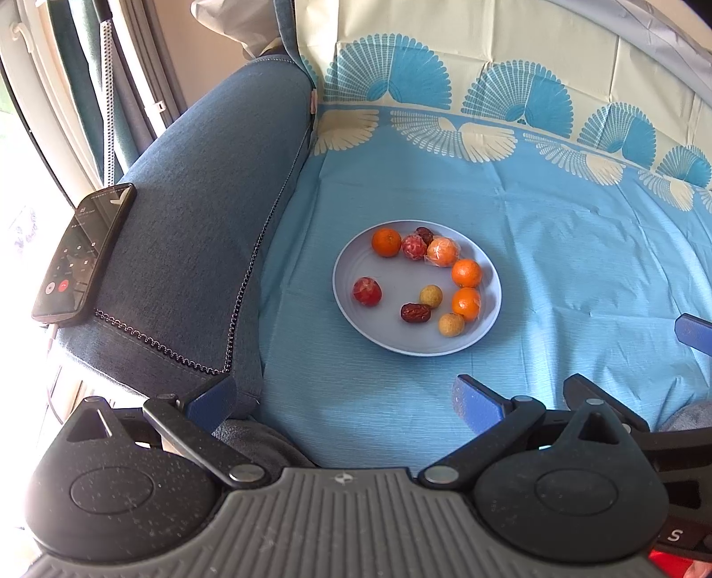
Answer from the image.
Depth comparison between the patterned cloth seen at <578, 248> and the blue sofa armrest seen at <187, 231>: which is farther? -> The patterned cloth.
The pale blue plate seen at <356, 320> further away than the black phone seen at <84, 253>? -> Yep.
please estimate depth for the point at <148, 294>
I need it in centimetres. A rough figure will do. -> 24 cm.
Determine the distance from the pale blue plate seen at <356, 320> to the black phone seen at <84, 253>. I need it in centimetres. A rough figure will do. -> 28 cm.
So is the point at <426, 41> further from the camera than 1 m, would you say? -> Nope.
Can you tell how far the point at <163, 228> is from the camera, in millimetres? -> 267 mm.
